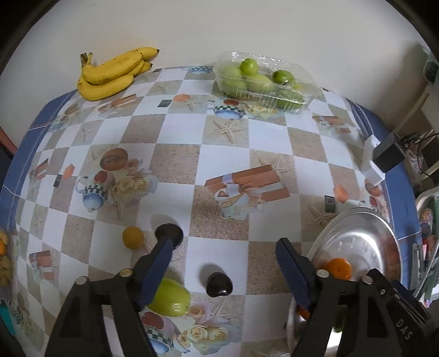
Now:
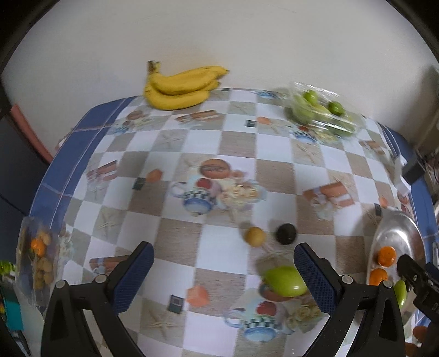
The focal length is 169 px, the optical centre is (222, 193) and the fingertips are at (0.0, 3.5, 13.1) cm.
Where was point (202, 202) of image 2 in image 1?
[96, 197]
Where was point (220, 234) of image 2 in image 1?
[106, 231]
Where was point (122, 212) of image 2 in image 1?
[46, 209]
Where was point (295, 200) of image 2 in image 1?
[192, 192]
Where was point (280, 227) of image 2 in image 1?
[157, 228]
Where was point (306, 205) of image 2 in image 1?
[207, 198]
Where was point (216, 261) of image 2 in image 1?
[101, 260]
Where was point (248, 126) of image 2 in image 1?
[161, 107]
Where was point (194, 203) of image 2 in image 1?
[90, 199]
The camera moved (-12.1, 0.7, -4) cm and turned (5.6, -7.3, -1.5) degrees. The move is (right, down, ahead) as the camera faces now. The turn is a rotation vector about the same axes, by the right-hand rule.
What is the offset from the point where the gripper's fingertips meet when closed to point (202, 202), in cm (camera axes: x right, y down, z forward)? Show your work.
In image 1: (96, 197)
Lens distortion: too large to triangulate
Depth by eye: about 24.7 cm
Right of the camera = (x - centre x) * depth / focal length = (202 - 222) * 24.7 / 169 = -2.9 cm
Down from the camera = (y - centre y) * depth / focal length = (202 - 193) * 24.7 / 169 = 1.3 cm
From the fingertips = (right, down, depth) - fingertips = (-2.9, 1.3, 24.7) - (0.0, 3.5, 13.1) = (-2.9, -2.2, 11.6) cm
If I closed now, would that point be between the fingertips? no
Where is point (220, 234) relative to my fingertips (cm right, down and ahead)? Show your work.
In image 1: (106, 231)
Lens distortion: too large to triangulate
Depth by eye: about 22.4 cm
Right of the camera = (x - centre x) * depth / focal length = (220 - 222) * 22.4 / 169 = -0.3 cm
Down from the camera = (y - centre y) * depth / focal length = (234 - 193) * 22.4 / 169 = 5.4 cm
From the fingertips = (right, down, depth) - fingertips = (-0.3, 5.4, 22.4) - (0.0, 3.5, 13.1) = (-0.3, 1.9, 9.3) cm
If I closed now, would that point be between the fingertips? no
